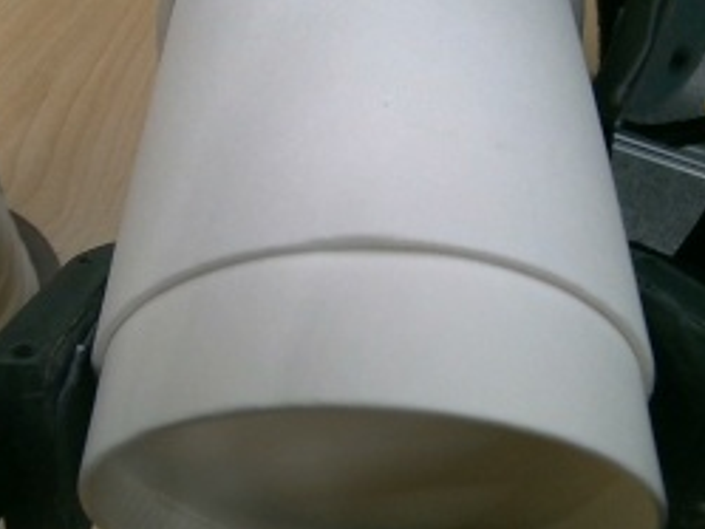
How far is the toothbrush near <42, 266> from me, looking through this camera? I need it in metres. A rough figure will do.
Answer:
No toothbrush in this image
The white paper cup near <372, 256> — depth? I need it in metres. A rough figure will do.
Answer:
0.05
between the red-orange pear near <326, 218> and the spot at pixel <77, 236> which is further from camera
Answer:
No red-orange pear in this image
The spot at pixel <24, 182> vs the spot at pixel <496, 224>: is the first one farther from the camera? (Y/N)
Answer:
Y
